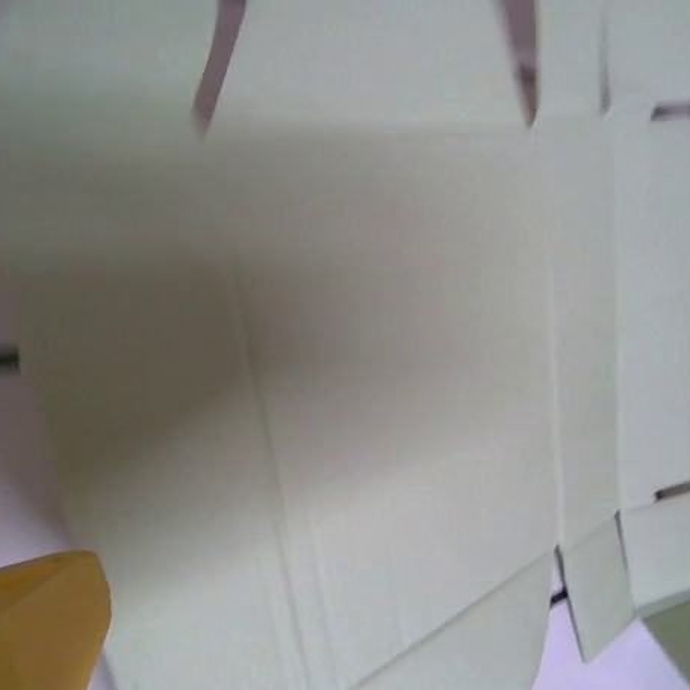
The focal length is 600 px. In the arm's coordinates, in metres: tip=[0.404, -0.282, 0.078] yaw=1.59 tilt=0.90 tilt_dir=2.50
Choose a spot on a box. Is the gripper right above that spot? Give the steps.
Box: pixel (374, 341)
Spot straight below the gripper: (231, 550)
Error right in the picture ~ 0.038 m
Error up in the picture ~ 0.056 m
Picture right, in the arm's axes = (cos(yaw), sin(yaw)) = (cos(1.59), sin(1.59)) = (-0.019, 1.000)
Picture up, in the arm's axes = (-sin(yaw), cos(yaw)) = (-1.000, -0.019)
Move = error right * picture right + error up * picture up = 0.038 * (-0.019, 1.000) + 0.056 * (-1.000, -0.019) = (-0.057, 0.037) m
Target = tip + move = (0.404, -0.282) + (-0.057, 0.037) = (0.347, -0.245) m
Distance to move = sqrt((-0.057)**2 + 0.037**2) = 0.068 m
Lined up (within 0.02 m)? 0.068 >= 0.02, so no
